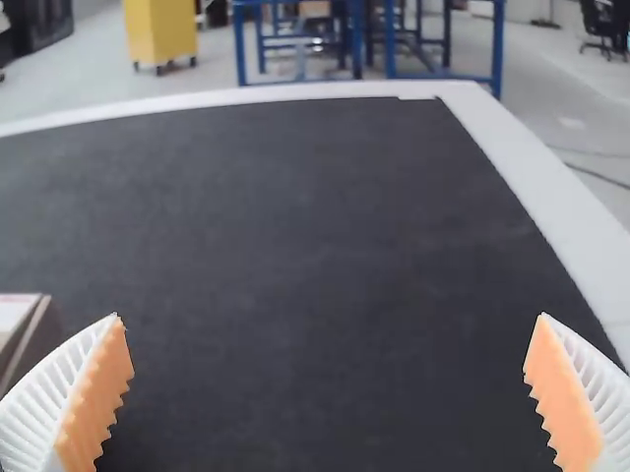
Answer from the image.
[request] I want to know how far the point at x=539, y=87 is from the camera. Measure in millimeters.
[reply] 4162 mm
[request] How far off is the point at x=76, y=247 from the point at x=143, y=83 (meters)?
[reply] 4.404 m
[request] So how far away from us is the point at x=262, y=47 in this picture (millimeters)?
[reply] 4549 mm
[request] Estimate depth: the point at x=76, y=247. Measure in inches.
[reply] 20.7 in
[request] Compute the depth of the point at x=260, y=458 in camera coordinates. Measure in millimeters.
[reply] 301 mm
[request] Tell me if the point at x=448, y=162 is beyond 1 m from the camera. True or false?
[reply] false
